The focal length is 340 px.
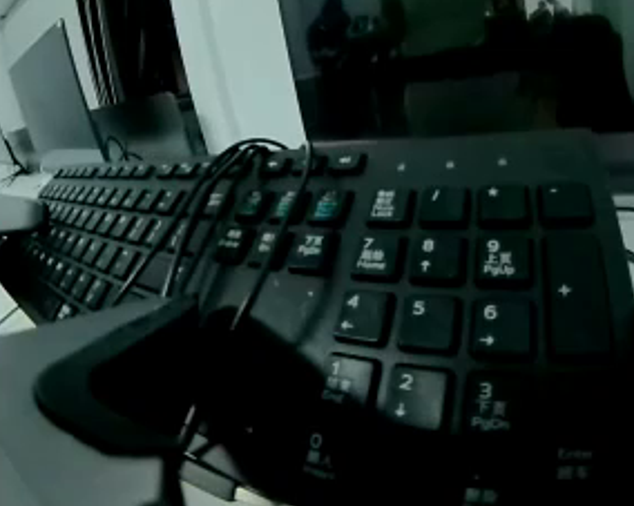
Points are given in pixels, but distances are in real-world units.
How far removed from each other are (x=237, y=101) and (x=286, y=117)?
14.3 centimetres

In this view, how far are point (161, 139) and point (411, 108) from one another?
69.0 centimetres

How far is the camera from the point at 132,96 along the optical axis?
136.7 centimetres

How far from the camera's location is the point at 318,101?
42.6 centimetres

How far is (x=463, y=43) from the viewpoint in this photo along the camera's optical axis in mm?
284

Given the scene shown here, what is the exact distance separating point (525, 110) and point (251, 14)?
0.605 metres

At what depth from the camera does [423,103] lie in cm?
35.2

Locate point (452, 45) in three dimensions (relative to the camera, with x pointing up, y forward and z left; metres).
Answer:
(0.219, 0.292, -0.141)

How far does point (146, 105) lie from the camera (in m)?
0.785

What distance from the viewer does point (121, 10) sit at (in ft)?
3.784

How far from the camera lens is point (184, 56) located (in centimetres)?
73.3

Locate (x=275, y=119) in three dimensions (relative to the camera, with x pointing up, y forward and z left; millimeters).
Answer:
(294, 728, 103)

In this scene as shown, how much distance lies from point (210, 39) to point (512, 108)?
2.295ft

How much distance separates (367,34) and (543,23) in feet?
0.671

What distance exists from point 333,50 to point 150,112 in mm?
616

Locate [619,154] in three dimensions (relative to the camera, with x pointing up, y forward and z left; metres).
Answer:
(0.085, 0.266, -0.330)

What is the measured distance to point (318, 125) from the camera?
1.480ft

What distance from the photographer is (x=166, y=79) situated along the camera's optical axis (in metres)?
1.316
